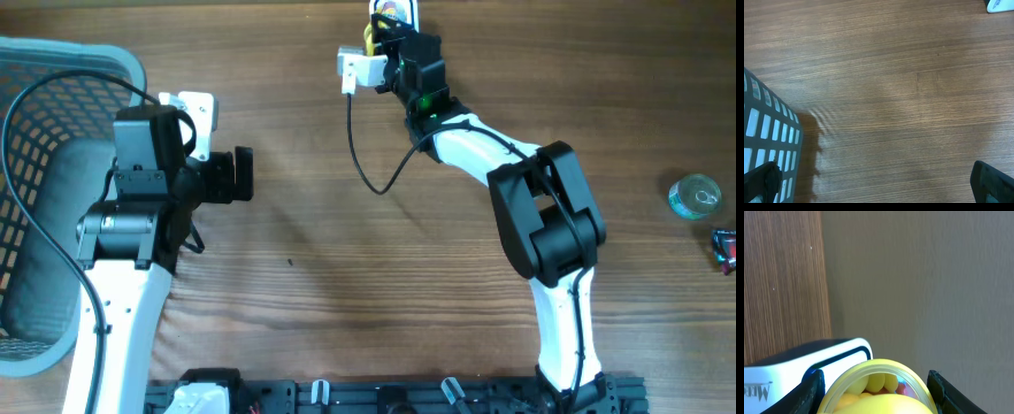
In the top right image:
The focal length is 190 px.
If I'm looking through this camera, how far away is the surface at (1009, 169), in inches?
Roughly 12.0 inches.
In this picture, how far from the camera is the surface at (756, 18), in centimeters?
Looks like 41.1 centimeters.
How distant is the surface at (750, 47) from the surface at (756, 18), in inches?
I get 2.8 inches.
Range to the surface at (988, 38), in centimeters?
That's 37.4 centimeters.
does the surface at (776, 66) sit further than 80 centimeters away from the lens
No.
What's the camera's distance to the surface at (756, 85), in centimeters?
Roughly 18.7 centimeters from the viewpoint.
